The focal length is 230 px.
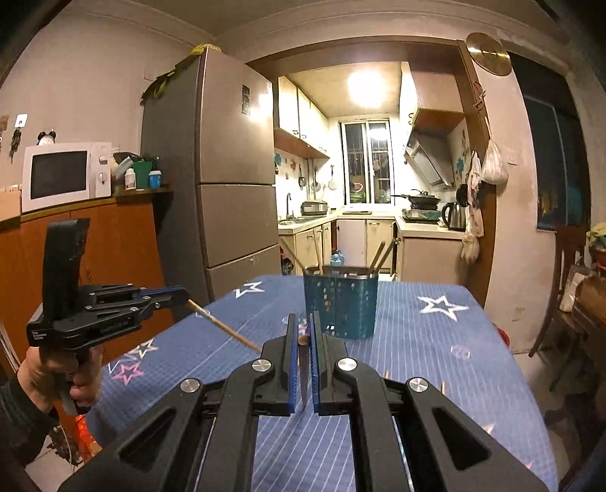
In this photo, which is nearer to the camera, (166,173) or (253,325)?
(253,325)

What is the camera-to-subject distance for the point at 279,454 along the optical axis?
20.3 cm

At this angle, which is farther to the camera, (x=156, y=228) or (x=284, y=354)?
(x=156, y=228)

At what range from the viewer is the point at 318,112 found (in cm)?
268.9

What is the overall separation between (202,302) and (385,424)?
106.5cm

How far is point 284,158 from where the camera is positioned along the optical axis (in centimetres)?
277.4

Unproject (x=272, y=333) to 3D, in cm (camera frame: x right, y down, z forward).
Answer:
(-6.6, 16.8, 49.4)

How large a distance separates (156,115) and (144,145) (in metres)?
0.192

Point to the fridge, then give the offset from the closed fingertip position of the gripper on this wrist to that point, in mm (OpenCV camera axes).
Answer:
[231,181], offset (-320, -377, 849)

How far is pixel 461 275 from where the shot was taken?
1384 mm

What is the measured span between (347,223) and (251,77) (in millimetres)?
2323

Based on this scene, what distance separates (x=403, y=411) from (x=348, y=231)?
10.104 ft

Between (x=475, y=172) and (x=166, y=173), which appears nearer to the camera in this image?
(x=166, y=173)

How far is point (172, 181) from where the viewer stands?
923 millimetres

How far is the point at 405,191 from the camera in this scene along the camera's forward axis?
10.139 feet

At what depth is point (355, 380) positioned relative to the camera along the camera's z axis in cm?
6.6

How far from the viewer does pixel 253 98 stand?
102.2cm

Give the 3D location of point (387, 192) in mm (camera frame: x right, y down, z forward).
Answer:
(1293, -999, 3295)
